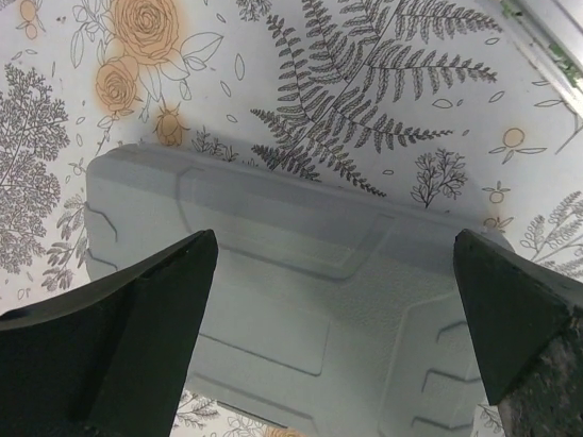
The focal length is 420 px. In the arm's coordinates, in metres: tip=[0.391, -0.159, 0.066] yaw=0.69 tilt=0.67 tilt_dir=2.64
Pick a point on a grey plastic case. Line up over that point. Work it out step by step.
Grey plastic case: pixel (335, 333)
Where the gripper would land: (345, 224)
Gap right in the picture ≈ -0.003 m
Gap up in the picture ≈ -0.047 m
Picture right, in the arm's axes = (cos(yaw), sin(yaw)) = (cos(0.69), sin(0.69)) = (0.771, 0.637)
Picture up, in the arm's axes = (-sin(yaw), cos(yaw)) = (-0.637, 0.771)
Move = gap right × picture right + gap up × picture up = -0.003 × (0.771, 0.637) + (-0.047) × (-0.637, 0.771) = (0.028, -0.038) m
Goal = tip + move = (0.391, -0.159) + (0.028, -0.038) = (0.419, -0.197) m
Distance to move = √(0.028² + (-0.038)²) = 0.047 m
Already lined up (within 0.02 m)? 0.047 ≥ 0.02, so no
